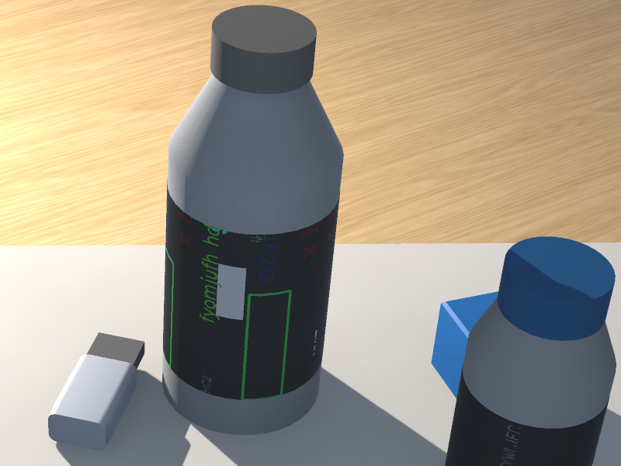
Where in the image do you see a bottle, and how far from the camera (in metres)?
[251, 230], 0.426 metres

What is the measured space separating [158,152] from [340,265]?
681mm

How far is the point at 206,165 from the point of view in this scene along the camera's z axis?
42.2 centimetres

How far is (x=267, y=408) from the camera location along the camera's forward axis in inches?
18.40

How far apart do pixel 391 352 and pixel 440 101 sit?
832 mm

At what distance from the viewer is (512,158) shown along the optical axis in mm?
1251

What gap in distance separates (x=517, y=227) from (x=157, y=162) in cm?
29.7

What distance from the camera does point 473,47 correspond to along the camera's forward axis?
4.649 ft

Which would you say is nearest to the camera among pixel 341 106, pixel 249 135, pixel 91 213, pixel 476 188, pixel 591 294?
pixel 591 294

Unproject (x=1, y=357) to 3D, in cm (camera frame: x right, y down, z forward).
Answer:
(-10.4, 4.2, 49.4)

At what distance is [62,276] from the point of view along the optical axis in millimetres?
534

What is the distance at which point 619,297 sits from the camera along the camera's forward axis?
21.64 inches

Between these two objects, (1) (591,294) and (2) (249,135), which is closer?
(1) (591,294)

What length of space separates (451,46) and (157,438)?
996 mm

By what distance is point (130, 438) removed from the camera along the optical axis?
18.37 inches

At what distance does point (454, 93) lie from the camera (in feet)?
4.391

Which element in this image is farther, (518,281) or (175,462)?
(175,462)

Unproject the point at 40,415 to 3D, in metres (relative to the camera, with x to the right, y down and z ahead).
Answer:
(-0.087, 0.059, 0.472)
